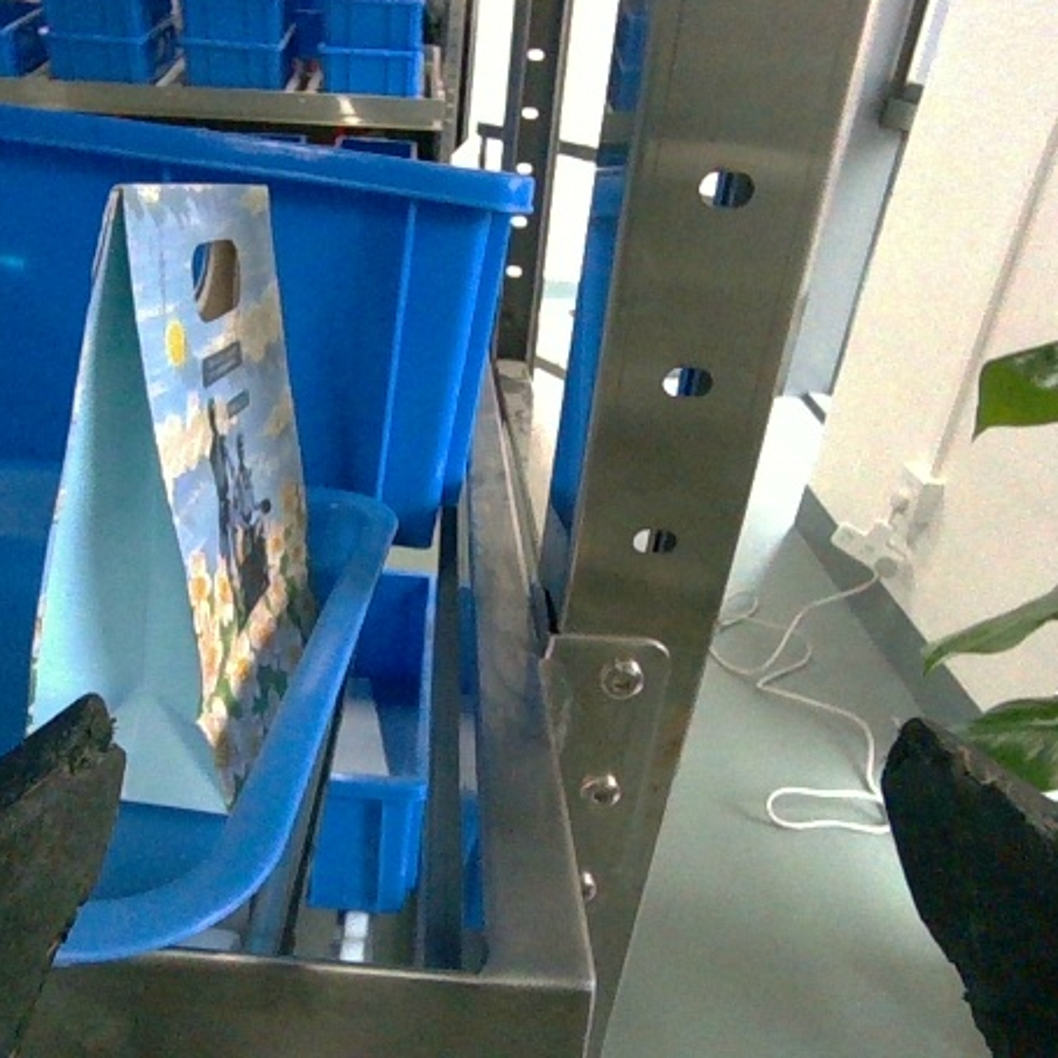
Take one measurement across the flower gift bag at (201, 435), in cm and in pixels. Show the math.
Actual span ≈ 17.1 cm
Opposite edges: (149, 803), (237, 187)
Span in pixels = √((237 − 149)² + (803 − 187)²) = 622 px
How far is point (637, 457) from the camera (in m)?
0.26
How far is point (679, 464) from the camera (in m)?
0.26
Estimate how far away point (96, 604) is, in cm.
22.6
